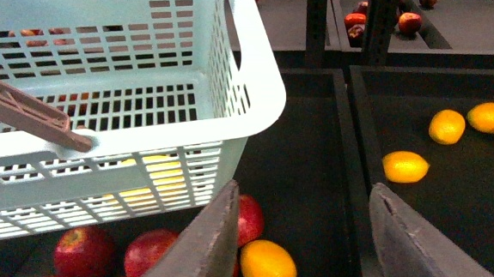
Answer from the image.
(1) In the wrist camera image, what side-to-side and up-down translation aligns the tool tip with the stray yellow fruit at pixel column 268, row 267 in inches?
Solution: 0.7 inches to the left / 12.4 inches down
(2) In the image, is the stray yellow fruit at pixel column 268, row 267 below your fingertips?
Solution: yes
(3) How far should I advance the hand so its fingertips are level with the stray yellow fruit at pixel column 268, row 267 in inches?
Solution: 8.1 inches
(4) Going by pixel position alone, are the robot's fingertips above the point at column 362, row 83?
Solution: no
